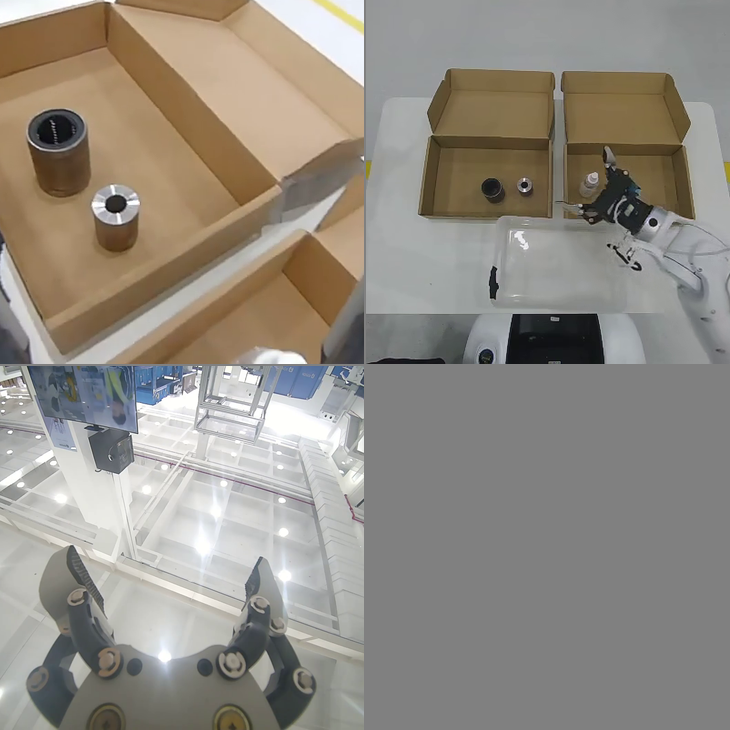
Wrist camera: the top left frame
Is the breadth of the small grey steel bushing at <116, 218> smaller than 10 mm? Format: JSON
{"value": false}
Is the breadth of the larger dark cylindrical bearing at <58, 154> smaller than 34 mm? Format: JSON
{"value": false}
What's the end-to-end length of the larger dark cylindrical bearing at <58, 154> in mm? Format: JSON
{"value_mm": 81}
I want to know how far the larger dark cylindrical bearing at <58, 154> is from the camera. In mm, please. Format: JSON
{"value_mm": 331}
